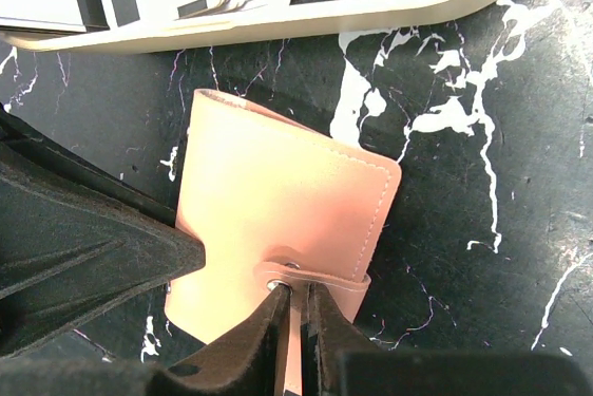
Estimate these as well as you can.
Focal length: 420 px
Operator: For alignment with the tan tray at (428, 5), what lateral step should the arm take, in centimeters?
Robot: right: 3.1 cm
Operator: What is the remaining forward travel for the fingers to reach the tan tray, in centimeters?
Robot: 1.0 cm
